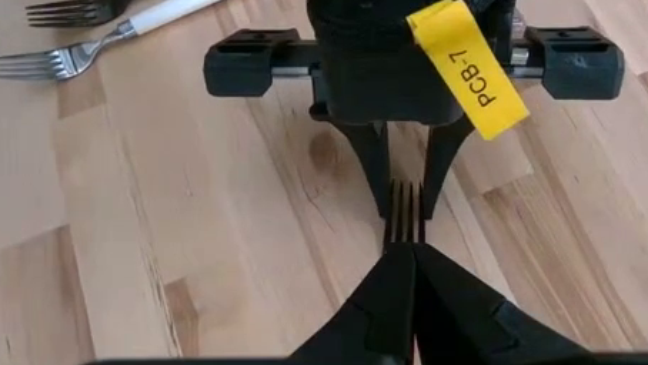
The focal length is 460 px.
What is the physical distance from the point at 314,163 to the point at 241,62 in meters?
0.088

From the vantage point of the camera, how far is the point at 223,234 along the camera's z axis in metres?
0.274

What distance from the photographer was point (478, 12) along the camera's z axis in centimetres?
13.4

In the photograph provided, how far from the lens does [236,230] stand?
27.4 centimetres

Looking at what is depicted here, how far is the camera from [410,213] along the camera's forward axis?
0.262 meters

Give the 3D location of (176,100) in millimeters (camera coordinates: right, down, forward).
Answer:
(-93, -52, 305)

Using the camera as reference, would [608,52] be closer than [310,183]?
Yes

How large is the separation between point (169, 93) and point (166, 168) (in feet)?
0.169

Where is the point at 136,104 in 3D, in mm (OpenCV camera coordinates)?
(-119, -50, 308)

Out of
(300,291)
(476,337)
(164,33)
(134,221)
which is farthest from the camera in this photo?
(164,33)

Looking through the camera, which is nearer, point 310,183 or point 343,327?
point 343,327

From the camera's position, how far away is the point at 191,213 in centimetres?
28.1

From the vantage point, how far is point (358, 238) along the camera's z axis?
263 millimetres

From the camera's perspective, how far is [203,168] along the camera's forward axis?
0.946 feet

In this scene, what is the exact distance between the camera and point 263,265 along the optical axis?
266mm

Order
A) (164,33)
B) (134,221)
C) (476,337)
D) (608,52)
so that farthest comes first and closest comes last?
(164,33)
(134,221)
(608,52)
(476,337)

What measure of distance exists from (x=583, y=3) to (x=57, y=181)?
0.352 metres

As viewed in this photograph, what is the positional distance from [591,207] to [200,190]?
22.8 centimetres

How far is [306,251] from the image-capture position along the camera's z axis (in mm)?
265

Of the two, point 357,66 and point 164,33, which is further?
point 164,33

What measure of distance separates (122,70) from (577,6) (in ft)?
0.992

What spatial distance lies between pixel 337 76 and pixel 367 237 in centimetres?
12.7

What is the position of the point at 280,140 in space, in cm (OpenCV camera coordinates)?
(-2.6, -2.6, 28.7)
